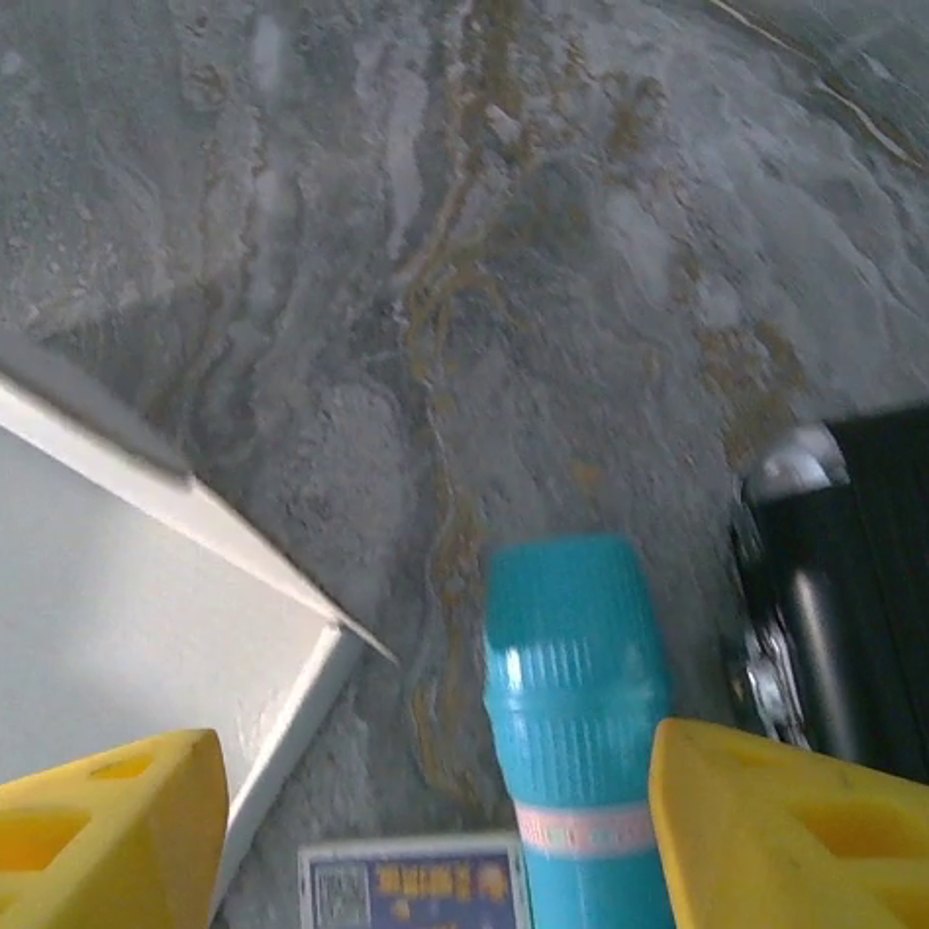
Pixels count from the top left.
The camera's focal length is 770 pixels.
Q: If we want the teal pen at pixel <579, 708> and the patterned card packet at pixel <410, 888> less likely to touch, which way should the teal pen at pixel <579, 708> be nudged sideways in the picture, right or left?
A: Right.
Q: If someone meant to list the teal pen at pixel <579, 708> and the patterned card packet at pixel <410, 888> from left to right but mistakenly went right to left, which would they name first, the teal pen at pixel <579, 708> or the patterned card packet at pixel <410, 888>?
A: The teal pen.
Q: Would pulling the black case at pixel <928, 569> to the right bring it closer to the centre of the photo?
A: No.
